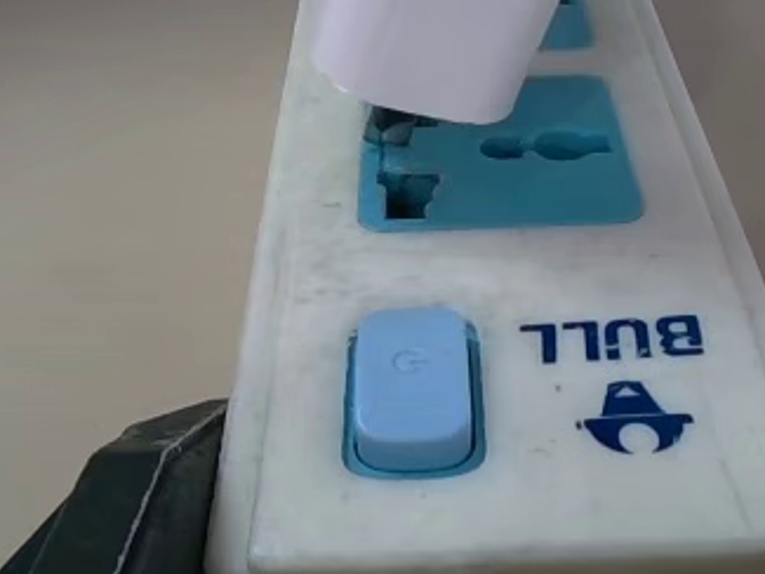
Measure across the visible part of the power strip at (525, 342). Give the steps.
True span ≈ 5.8 cm
Edges: (225, 447), (754, 263)
Apparent span = √((754 - 225)² + (447 - 263)²) = 560 px
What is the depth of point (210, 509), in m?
0.083
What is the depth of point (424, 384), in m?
0.085
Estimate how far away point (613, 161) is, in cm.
11.3
